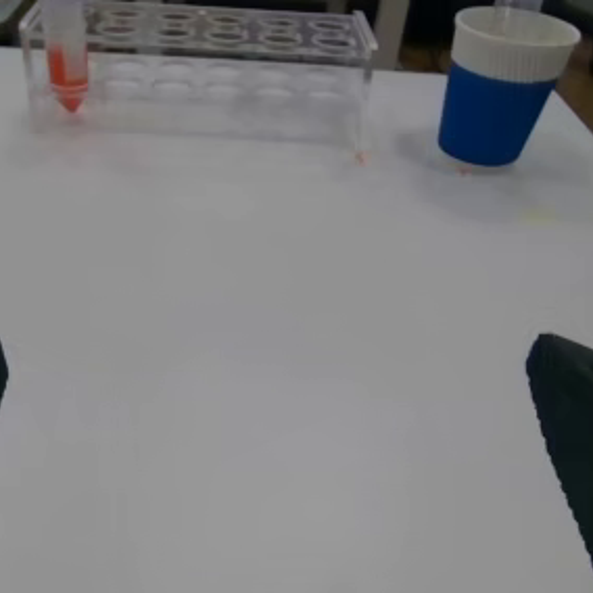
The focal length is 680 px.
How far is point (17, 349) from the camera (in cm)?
33.0
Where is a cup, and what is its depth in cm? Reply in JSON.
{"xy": [510, 61], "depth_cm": 42.2}
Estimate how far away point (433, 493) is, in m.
0.281
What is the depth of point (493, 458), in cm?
29.5
